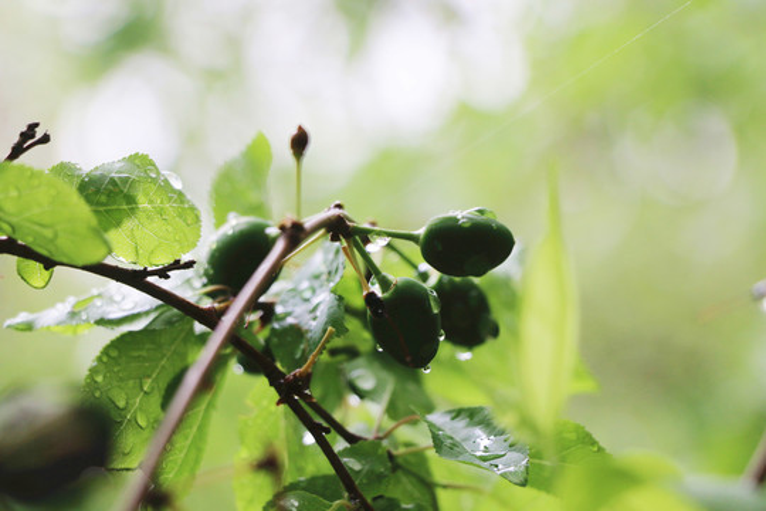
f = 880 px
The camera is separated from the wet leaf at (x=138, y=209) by 17 cm.
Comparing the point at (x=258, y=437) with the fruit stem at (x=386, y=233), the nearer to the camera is the fruit stem at (x=386, y=233).
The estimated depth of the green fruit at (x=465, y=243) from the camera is 17 cm.
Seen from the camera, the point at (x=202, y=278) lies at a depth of 20 cm.
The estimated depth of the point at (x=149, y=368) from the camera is 19 cm.
